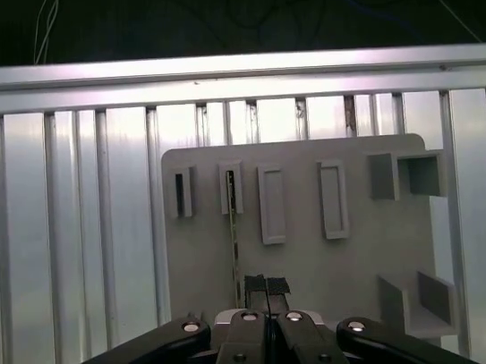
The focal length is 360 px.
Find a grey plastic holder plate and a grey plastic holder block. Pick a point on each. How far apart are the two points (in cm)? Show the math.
Grey plastic holder plate: pixel (382, 236), depth ≈ 27.5 cm
Grey plastic holder block: pixel (330, 169), depth ≈ 26.7 cm
Gap in the image plane ≈ 6.8 cm
Depth gap = 27.5 − 26.7 = 0.8 cm
Straight-line distance = √(gap in the image plane² + depth gap²) = √(6.8² + 0.8²) = 6.8 cm
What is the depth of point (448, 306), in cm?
23.9
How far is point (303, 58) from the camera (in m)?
0.286
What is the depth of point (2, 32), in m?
1.108
